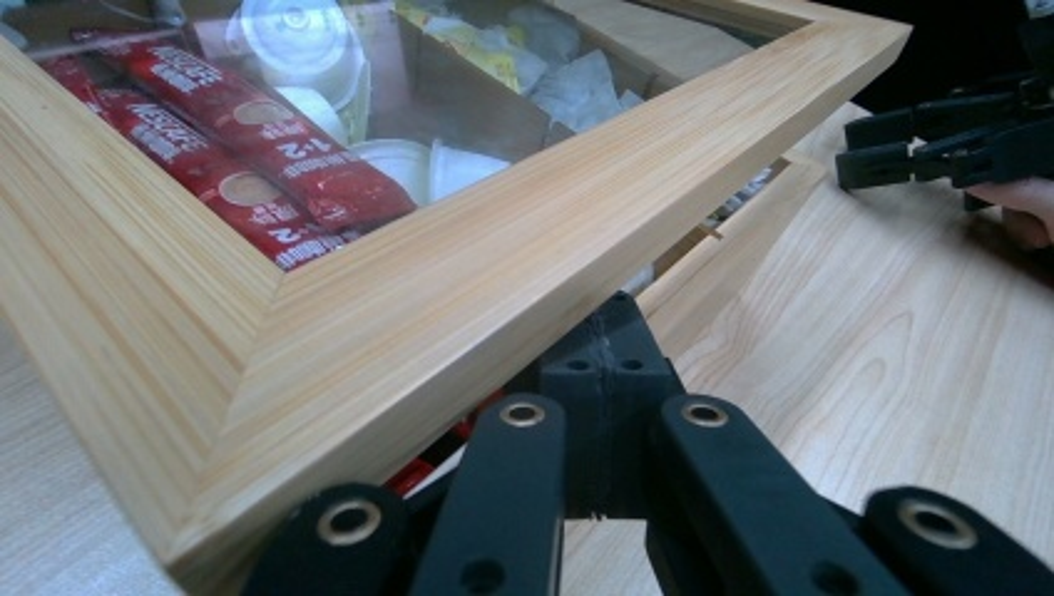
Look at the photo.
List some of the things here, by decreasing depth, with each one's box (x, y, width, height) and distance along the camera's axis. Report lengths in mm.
red snack packet: [72, 30, 343, 201], 132 mm
red snack packet: [97, 89, 246, 182], 131 mm
wooden box: [0, 0, 907, 591], 76 mm

